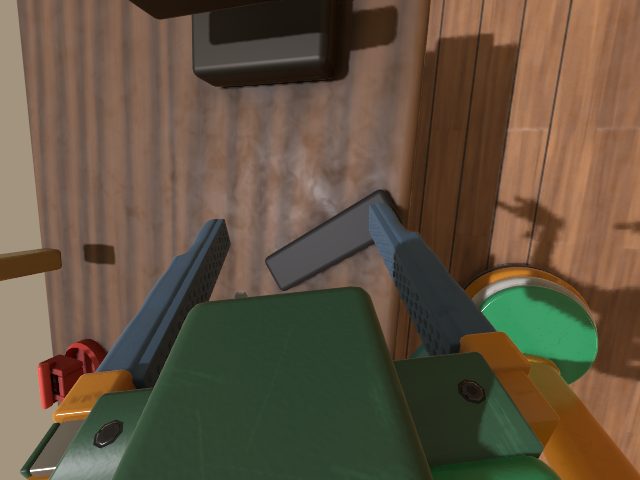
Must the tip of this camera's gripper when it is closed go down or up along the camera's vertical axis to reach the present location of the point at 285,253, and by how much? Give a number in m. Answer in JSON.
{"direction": "down", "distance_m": 0.027}

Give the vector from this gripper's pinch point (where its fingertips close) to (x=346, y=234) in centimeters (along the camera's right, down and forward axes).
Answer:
(4.5, 0.2, 19.6)

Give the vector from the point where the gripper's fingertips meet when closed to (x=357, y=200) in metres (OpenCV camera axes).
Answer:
(0.060, -0.041, 0.206)

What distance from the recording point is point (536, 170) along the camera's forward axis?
103.8 cm

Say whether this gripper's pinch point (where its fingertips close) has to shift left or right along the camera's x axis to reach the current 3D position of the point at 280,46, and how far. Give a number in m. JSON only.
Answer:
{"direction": "left", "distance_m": 0.032}

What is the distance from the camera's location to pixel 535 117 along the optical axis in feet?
3.342

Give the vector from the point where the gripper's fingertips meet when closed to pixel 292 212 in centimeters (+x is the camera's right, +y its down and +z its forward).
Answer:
(-2.6, -2.9, 23.6)

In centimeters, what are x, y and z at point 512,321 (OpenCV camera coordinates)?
(62.2, 26.3, 94.7)

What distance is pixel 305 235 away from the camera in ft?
1.258

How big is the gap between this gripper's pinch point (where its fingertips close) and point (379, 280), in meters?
0.237

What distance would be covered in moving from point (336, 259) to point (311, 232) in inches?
1.87

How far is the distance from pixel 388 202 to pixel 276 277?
179 millimetres

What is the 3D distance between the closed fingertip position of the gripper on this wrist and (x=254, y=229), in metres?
0.271

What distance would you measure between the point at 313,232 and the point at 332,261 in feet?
0.146

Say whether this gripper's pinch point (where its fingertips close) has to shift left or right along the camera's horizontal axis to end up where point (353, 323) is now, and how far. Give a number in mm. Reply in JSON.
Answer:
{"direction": "right", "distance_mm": 17}

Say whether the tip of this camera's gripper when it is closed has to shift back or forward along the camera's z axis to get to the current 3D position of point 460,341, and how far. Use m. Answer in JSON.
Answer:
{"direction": "back", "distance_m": 0.090}

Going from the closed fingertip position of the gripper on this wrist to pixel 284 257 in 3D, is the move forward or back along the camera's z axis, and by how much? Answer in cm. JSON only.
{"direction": "forward", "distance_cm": 22.7}

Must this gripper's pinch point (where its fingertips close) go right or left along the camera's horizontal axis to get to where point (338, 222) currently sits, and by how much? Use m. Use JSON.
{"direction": "right", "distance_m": 0.035}

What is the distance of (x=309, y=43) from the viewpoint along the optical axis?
0.317 m

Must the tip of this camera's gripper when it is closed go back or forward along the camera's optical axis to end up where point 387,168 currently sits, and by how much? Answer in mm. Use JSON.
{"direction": "forward", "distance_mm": 189}
